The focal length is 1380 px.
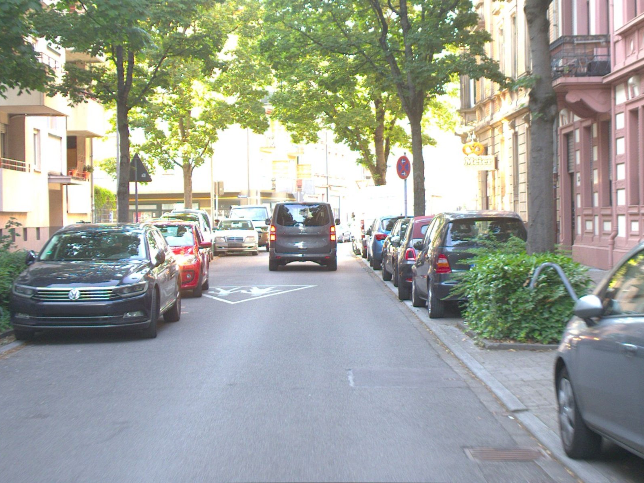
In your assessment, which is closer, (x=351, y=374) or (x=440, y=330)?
(x=351, y=374)

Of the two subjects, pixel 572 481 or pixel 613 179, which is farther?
pixel 613 179

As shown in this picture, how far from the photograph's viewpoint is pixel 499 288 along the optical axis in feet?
54.4

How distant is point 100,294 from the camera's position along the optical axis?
16991 mm

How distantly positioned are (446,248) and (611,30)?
12.4m

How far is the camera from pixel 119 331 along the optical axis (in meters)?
16.9

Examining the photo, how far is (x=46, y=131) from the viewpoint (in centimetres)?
4216

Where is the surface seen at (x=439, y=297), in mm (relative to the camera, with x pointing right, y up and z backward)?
(1734, -817, -20387)

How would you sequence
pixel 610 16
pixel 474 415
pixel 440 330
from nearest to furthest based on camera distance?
pixel 474 415 < pixel 440 330 < pixel 610 16

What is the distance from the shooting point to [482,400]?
12.0 m

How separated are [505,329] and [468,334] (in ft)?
7.09

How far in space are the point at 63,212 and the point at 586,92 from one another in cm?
2262

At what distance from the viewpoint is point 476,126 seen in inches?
2129

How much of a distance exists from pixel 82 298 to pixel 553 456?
28.9 feet

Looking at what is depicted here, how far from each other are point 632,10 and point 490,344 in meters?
14.4

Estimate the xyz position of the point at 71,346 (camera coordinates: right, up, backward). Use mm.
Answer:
(-3166, -1320, -17452)

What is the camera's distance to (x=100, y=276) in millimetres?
17267

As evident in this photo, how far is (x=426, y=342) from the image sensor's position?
57.1ft

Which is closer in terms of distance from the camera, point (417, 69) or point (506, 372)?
point (506, 372)

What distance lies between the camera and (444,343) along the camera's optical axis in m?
17.6

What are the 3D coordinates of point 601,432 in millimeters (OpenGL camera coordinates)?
(1637, -1108, -8073)

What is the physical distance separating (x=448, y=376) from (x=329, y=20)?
23.2 metres

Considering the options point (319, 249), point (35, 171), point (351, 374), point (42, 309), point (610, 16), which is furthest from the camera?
point (35, 171)
